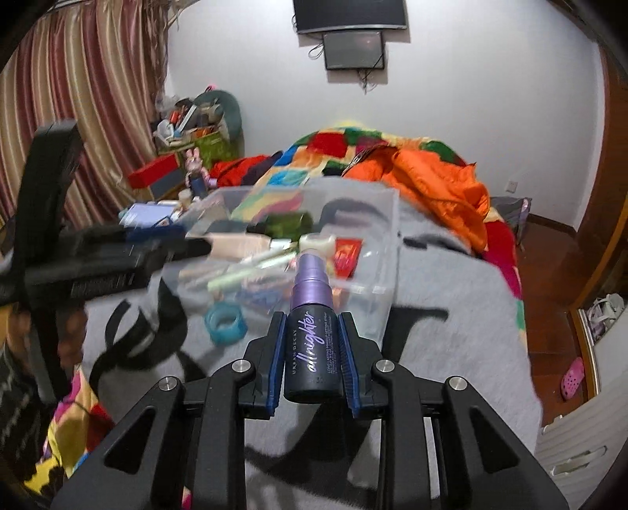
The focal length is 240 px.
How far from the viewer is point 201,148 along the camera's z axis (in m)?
1.500

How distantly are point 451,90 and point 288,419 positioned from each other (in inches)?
72.32

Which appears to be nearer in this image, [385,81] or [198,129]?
[385,81]

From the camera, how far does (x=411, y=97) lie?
1.253 meters

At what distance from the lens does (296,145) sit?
87.6cm

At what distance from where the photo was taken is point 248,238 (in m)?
0.289

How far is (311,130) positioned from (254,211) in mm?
1610

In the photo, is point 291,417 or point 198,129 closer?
point 291,417

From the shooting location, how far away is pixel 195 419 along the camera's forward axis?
62 mm

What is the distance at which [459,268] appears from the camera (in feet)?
0.834

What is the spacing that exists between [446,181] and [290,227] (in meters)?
0.412

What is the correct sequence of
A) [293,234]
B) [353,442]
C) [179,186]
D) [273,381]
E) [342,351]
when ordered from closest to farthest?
[273,381] < [342,351] < [353,442] < [293,234] < [179,186]

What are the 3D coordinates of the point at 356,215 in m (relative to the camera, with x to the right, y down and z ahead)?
(0.059, -0.056, 0.295)

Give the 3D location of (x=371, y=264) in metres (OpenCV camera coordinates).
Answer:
(0.072, 0.005, 0.273)

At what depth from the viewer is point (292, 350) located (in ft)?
0.310

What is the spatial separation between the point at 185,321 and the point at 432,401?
9.62 inches

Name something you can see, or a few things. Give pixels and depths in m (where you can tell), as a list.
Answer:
- clear bin (387, 243)
- purple spray bottle (312, 344): 0.094 m

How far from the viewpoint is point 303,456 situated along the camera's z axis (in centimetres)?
12.5
